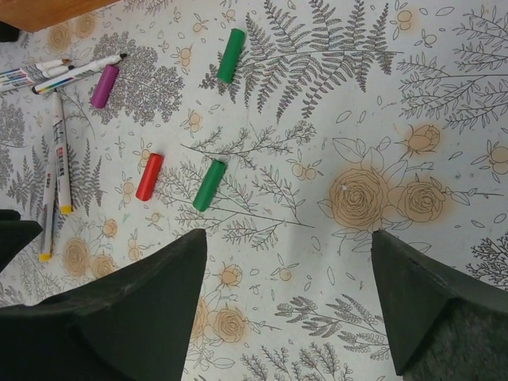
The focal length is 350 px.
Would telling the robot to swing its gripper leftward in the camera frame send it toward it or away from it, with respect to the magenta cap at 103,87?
toward it
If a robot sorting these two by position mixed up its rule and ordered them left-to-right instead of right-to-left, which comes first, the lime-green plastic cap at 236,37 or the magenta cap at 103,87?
the magenta cap
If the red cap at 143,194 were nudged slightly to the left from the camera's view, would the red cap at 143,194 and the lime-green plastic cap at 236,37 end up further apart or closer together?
further apart
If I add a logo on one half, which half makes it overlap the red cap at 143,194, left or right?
left
